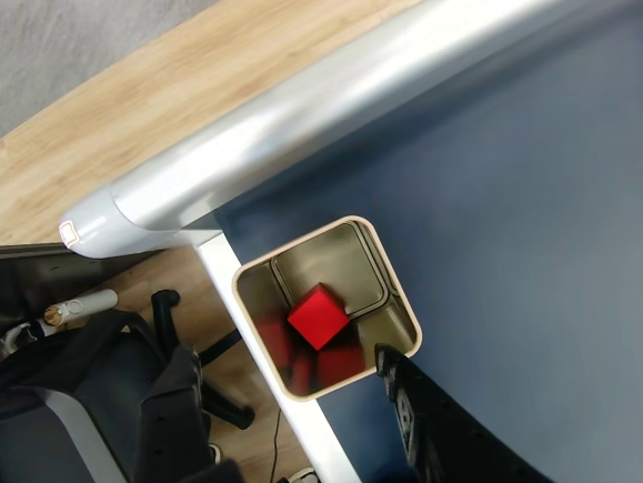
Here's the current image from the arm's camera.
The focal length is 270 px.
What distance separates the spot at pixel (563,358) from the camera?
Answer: 0.211 m
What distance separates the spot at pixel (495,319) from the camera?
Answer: 0.205 m
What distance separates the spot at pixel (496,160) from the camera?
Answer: 0.182 m
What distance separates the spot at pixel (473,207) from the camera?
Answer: 0.188 m
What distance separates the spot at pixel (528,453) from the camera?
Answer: 0.230 m
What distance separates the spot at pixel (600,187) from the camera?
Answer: 0.187 m
